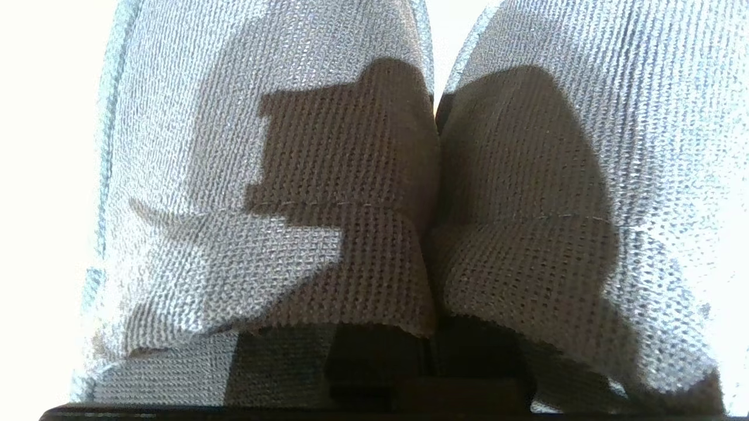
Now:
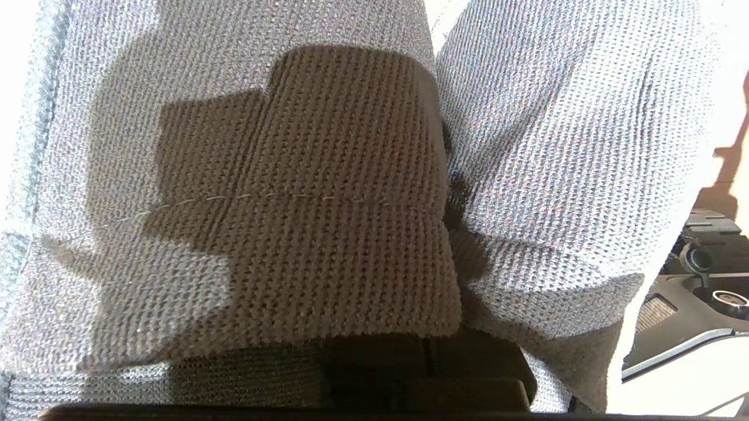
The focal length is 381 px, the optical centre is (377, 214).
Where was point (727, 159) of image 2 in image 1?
out of view
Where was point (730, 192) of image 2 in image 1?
out of view
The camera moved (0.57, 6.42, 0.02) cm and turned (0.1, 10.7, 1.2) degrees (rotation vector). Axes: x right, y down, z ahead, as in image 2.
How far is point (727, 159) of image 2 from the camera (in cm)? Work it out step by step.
Match in image 1: out of view, so can't triangulate
Estimated depth ≈ 45.1 cm
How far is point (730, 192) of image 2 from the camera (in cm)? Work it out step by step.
Match in image 1: out of view, so can't triangulate
Estimated depth ≈ 46.7 cm
